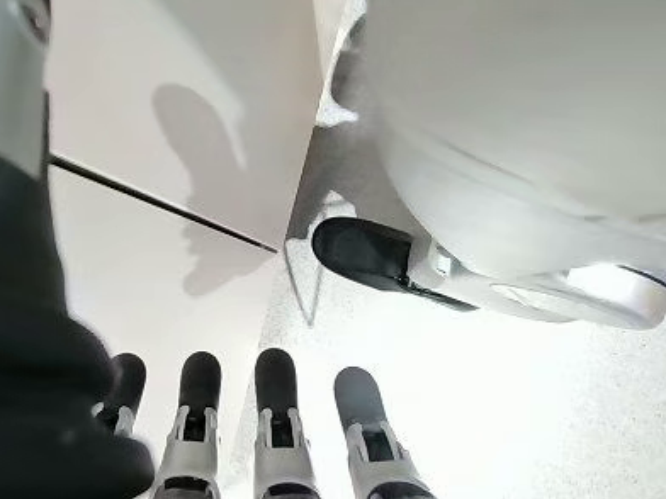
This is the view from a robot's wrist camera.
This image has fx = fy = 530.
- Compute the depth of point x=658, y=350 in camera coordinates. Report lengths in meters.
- 0.566 m.
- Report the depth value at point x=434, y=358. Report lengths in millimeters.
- Roughly 565 mm.
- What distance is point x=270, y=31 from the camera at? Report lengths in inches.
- Somewhere near 11.9 in.
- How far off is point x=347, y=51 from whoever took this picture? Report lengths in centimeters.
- 54.5 cm from the camera.
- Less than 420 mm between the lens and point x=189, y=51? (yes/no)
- yes
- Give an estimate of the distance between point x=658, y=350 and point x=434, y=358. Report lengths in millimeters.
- About 189 mm, straight-line.
